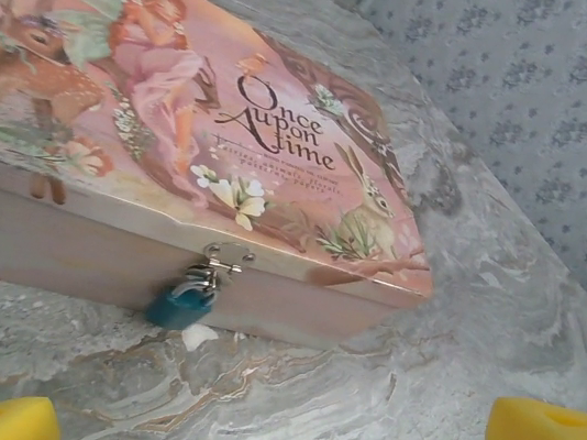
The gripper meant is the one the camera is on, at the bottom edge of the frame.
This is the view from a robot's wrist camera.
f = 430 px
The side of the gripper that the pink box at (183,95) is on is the left.
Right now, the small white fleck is 0.155 m from the gripper tips.
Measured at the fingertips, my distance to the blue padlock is 0.121 m.
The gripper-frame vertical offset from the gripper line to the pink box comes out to 0.052 m up.
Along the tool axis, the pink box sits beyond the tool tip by 0.150 m.
